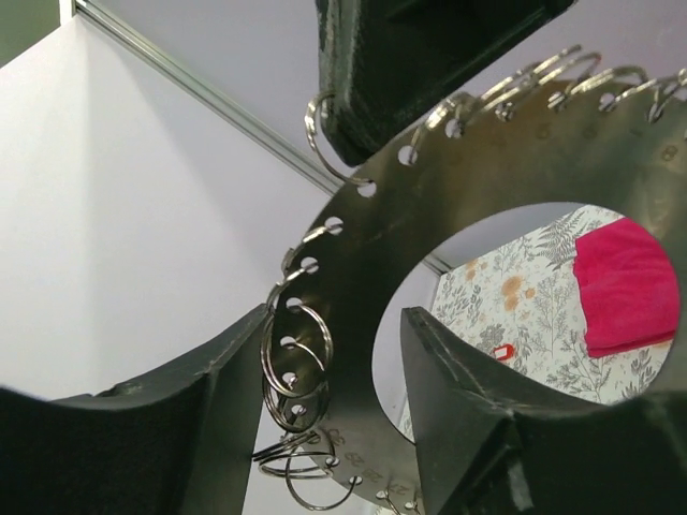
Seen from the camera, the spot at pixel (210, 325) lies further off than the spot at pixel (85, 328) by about 10 cm.
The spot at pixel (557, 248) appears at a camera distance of 70 cm.
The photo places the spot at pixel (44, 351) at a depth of 58 cm.
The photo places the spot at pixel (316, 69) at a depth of 75 cm.
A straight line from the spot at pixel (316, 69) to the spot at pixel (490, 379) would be 77 cm long.
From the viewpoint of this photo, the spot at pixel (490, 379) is 8 cm away.
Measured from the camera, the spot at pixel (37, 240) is 63 cm away.
